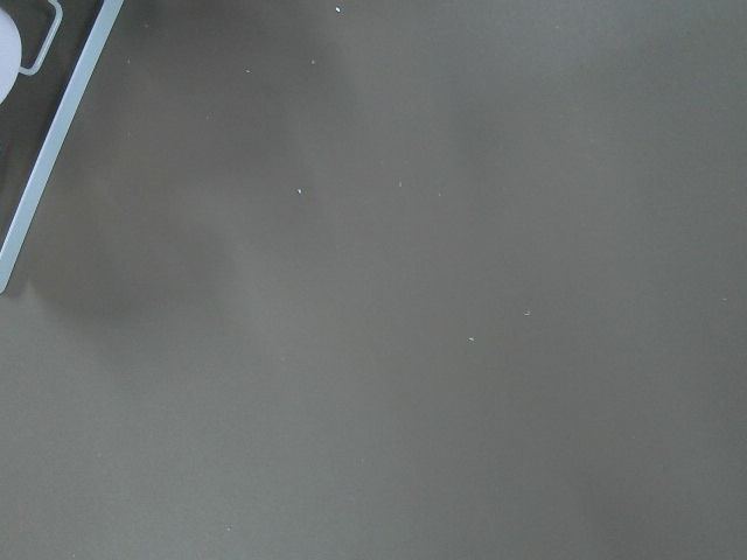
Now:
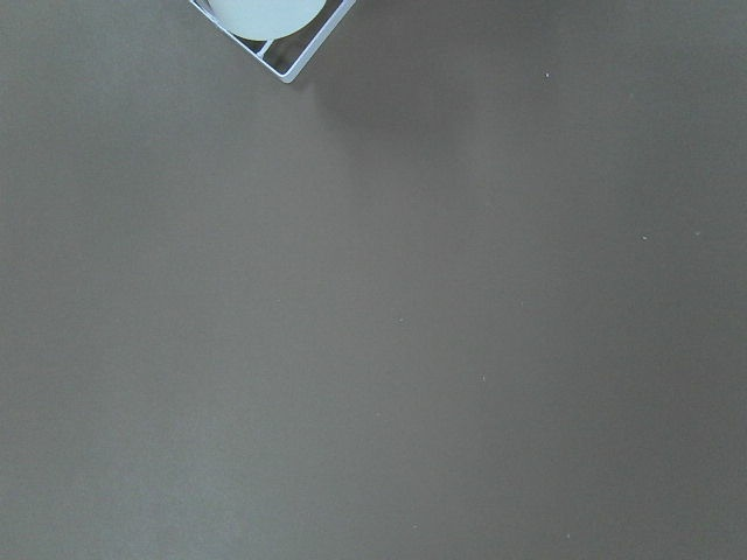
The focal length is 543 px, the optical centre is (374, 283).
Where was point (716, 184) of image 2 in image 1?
[530, 254]
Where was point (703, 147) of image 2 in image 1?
[501, 217]
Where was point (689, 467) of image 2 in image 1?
out of view
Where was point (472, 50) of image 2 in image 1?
[206, 189]
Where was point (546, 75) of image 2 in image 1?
[301, 191]
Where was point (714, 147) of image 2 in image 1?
[514, 213]
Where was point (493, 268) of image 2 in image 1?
[317, 432]
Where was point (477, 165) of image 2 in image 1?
[258, 318]
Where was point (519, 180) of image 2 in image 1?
[312, 320]
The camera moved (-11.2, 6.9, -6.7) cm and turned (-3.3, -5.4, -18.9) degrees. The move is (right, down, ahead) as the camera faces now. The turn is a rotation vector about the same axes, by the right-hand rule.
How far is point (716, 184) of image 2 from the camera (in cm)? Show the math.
Match in image 1: (530, 254)
Lens distortion: small
Corrected for the turn = (530, 254) rotated by (3.3, 5.4, 18.9) degrees = (593, 284)
Parallax in x = 593 - 716 = -123 px
Pixels from centre = 593 - 374 = 219 px
Depth = (focal length * move right - pixels from centre * move ahead) / parallax = (543 * (-11.2) - 219 * (-6.7)) / (-123) = (-6081.6 - (-1467.3)) / (-123) = -4614.3 / (-123) = 37.5 cm
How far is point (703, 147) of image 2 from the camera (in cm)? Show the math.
Match in image 1: (501, 217)
Lens distortion: small
Corrected for the turn = (501, 217) rotated by (3.3, 5.4, 18.9) degrees = (577, 238)
Parallax in x = 577 - 703 = -126 px
Pixels from centre = 577 - 374 = 203 px
Depth = (focal length * move right - pixels from centre * move ahead) / parallax = (543 * (-11.2) - 203 * (-6.7)) / (-126) = (-6081.6 - (-1360.1)) / (-126) = -4721.5 / (-126) = 37.5 cm
